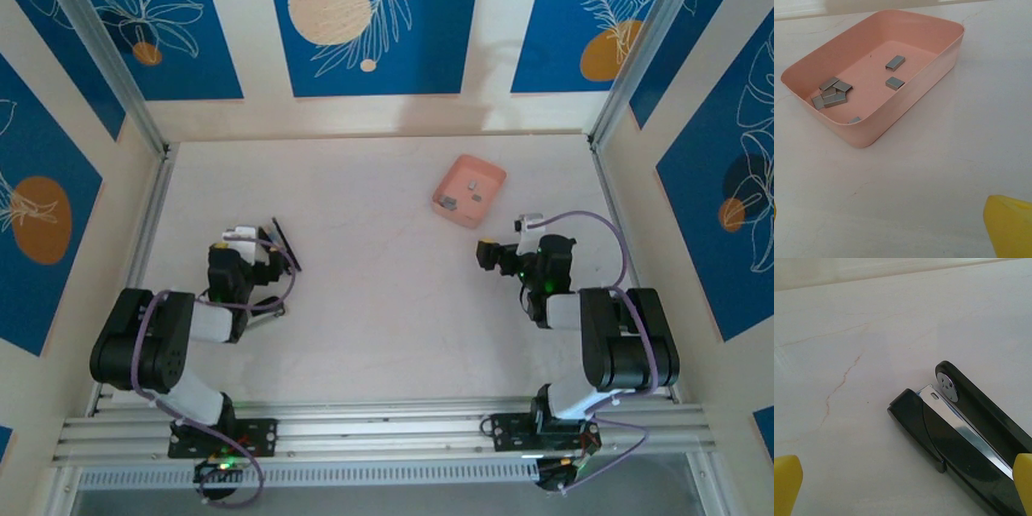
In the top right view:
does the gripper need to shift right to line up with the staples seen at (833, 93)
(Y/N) N.
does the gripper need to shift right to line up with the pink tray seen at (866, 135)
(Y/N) N.
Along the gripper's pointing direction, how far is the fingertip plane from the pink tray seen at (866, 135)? 9.3 centimetres.
